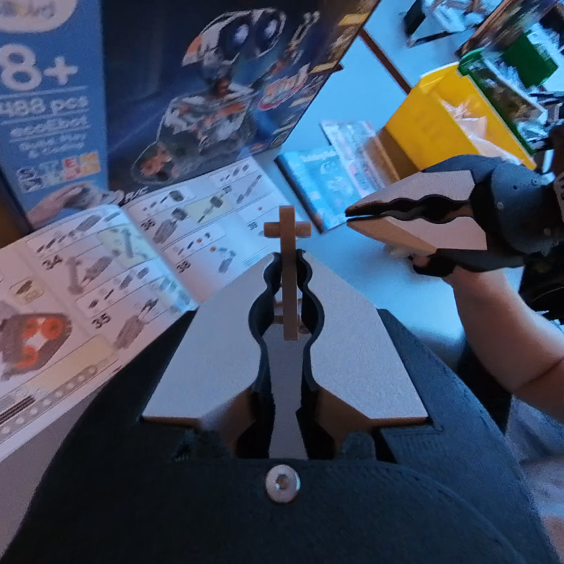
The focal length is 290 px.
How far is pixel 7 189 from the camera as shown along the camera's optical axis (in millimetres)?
183

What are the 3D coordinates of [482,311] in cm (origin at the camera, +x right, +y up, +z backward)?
(24.3, -3.5, -34.4)

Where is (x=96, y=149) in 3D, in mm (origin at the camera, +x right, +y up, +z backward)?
(-125, 89, -199)

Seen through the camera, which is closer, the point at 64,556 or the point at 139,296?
the point at 64,556

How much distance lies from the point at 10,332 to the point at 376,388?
0.863 feet

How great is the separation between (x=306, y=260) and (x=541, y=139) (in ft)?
3.675

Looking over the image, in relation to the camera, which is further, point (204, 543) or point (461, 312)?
point (461, 312)

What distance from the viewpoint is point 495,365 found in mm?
389

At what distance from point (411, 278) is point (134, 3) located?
43.5cm

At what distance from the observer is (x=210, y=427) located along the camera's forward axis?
0.065 metres

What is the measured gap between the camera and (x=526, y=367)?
0.368 meters

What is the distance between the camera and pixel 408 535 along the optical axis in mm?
44

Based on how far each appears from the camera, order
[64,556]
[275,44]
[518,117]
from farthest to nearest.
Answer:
[518,117], [275,44], [64,556]

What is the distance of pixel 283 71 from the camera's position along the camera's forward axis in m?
0.255

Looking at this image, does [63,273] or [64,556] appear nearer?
[64,556]

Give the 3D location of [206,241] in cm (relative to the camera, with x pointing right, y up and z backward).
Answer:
(-7.8, 4.3, -30.6)

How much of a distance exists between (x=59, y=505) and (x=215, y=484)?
0.092ft

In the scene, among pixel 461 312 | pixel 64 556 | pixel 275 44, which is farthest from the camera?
pixel 461 312

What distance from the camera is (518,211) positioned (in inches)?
8.31

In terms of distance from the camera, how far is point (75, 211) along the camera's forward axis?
0.801 ft

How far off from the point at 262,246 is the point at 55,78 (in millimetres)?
224

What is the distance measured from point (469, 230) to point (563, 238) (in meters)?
0.085

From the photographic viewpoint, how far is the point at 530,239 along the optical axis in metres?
0.208
